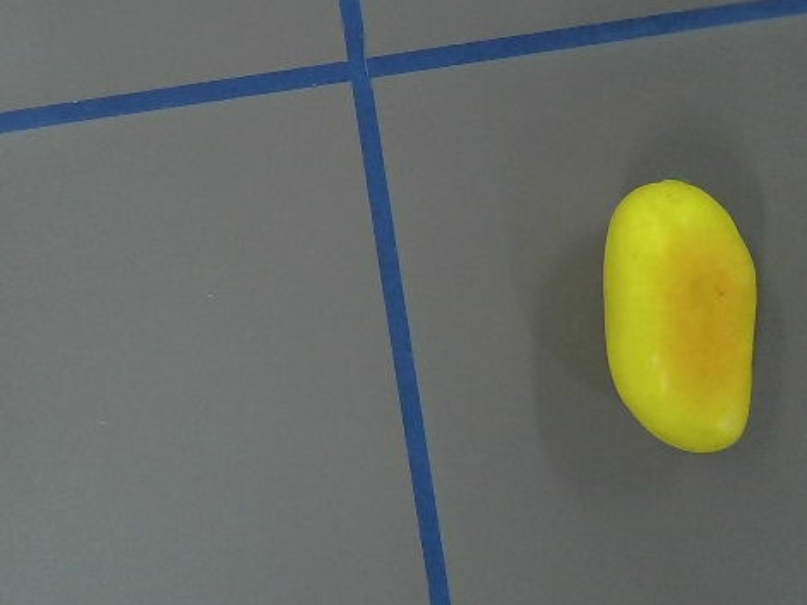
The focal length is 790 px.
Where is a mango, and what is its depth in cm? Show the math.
Pixel: (677, 261)
Endpoints: (680, 180), (680, 448)
Apparent span = 448 - 180 = 268 px
Actual span ≈ 12.1 cm
Distance = focal length * actual span / apparent span = 790 * 12.1 / 268 = 35.7 cm
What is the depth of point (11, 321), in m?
0.388
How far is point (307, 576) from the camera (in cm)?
39.3
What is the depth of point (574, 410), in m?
0.387
